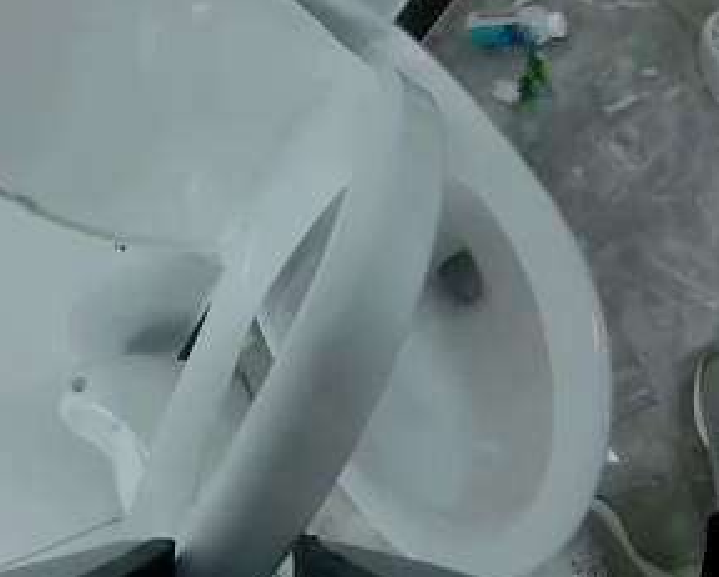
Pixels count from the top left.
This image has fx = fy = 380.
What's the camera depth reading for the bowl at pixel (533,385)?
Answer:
426 mm
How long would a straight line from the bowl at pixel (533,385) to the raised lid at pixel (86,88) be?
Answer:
562 mm
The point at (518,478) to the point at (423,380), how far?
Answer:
191 mm
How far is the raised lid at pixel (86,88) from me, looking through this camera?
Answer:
293 mm
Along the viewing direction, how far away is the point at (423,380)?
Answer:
510 mm
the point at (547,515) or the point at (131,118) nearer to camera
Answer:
The point at (547,515)
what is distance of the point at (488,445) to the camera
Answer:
423 mm
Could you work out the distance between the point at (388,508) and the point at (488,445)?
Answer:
143 mm
